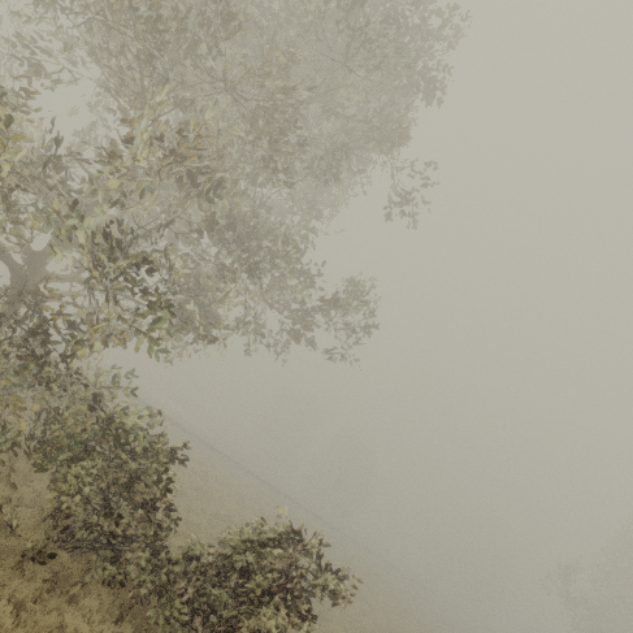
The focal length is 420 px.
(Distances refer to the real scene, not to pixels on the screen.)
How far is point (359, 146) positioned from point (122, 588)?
12.2m

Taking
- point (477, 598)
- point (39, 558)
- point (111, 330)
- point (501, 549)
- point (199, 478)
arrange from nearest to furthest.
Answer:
1. point (39, 558)
2. point (111, 330)
3. point (199, 478)
4. point (477, 598)
5. point (501, 549)

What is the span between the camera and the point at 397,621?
77.5 ft

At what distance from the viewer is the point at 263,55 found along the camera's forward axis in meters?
7.44

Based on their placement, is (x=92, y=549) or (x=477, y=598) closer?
(x=92, y=549)

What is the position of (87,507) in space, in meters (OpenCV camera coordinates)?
(-5.08, 4.24, 8.75)

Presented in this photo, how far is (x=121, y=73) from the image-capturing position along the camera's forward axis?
821cm

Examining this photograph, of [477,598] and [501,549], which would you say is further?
[501,549]

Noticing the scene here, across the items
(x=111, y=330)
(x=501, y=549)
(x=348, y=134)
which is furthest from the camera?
(x=501, y=549)

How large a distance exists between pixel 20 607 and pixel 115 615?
1834mm

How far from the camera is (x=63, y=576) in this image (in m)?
8.06

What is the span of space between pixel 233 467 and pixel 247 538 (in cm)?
3311

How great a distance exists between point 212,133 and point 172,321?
629 centimetres

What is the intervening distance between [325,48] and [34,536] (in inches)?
554

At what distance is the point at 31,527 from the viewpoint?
26.1 feet

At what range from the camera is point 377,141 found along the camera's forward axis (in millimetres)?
11070

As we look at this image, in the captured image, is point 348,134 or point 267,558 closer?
point 267,558

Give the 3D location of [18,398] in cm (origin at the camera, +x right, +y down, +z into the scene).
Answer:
(-558, 154, 739)

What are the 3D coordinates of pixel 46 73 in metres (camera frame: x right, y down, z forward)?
(-5.16, -4.60, 7.76)

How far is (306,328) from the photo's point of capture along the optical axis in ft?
44.4

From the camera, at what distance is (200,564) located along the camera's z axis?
8398 mm

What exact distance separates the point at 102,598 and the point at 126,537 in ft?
3.62
